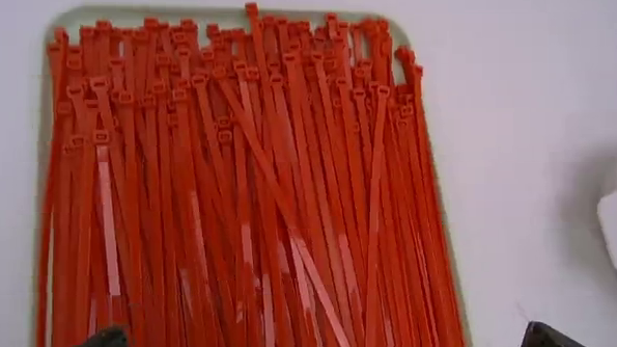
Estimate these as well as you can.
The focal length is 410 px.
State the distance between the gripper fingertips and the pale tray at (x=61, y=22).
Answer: 29.7 centimeters.
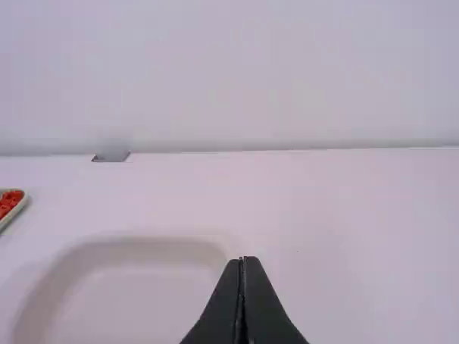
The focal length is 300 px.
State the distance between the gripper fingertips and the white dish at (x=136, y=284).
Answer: 26.5 centimeters.
